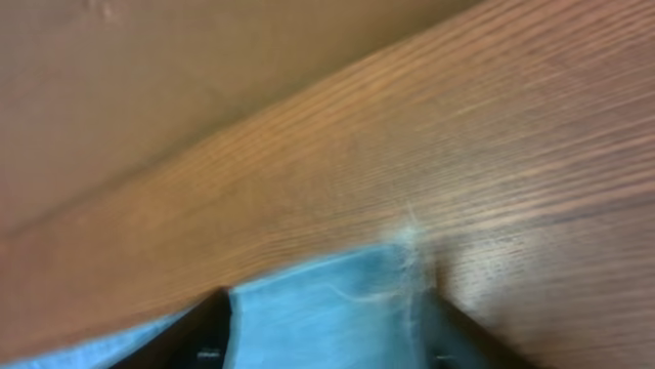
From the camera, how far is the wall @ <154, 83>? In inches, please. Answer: 11.2 inches
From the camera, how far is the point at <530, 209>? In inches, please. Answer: 7.6 inches
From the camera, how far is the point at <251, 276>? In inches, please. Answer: 10.5 inches
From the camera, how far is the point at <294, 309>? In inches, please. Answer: 9.5 inches
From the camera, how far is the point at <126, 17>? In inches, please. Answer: 9.0 inches
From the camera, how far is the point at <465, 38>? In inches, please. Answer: 9.6 inches
